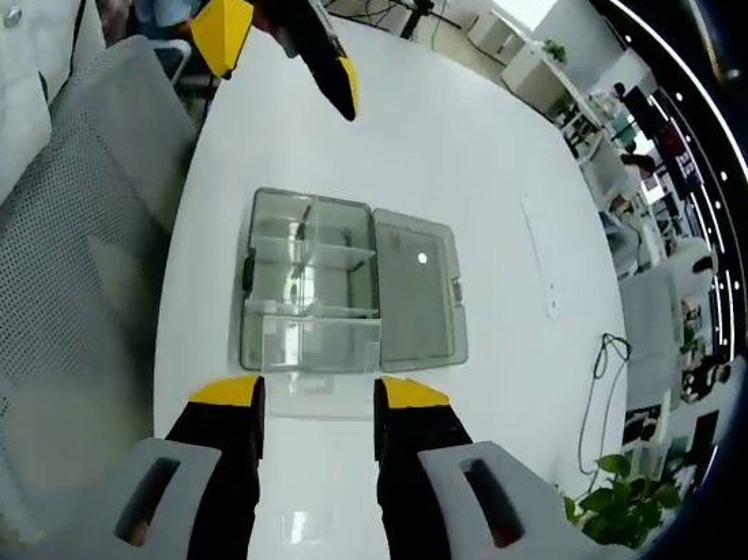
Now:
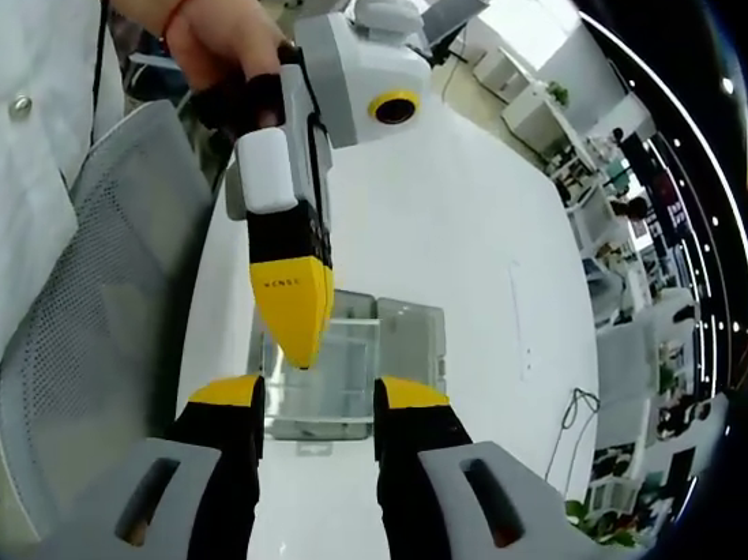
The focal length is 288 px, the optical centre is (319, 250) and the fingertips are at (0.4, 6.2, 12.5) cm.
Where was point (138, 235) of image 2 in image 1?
[117, 163]
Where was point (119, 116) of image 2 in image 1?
[100, 55]
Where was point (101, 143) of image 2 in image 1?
[80, 75]
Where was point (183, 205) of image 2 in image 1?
[166, 145]
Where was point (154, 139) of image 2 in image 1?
[134, 71]
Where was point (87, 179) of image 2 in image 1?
[67, 102]
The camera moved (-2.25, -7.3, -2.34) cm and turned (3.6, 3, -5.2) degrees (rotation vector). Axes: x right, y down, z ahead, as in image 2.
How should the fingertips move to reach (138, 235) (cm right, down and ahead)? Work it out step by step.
Match in image 1: (117, 163)
Lens distortion: too large to triangulate
Depth: about 23.3 cm
Right of the camera: about -17.1 cm
Down from the camera: about -1.4 cm
From the fingertips = (right, down, depth) - fingertips = (-17.1, -1.4, 23.3) - (0.4, 6.2, 12.5) = (-17.5, -7.6, 10.8) cm
Between the fingers? no
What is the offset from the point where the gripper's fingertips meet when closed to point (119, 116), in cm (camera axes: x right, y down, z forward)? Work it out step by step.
Match in image 1: (100, 55)
Lens distortion: too large to triangulate
Depth: about 19.1 cm
Right of the camera: about -17.9 cm
Down from the camera: about -11.9 cm
From the fingertips = (right, down, depth) - fingertips = (-17.9, -11.9, 19.1) - (0.4, 6.2, 12.5) = (-18.3, -18.1, 6.6) cm
Between the fingers? no
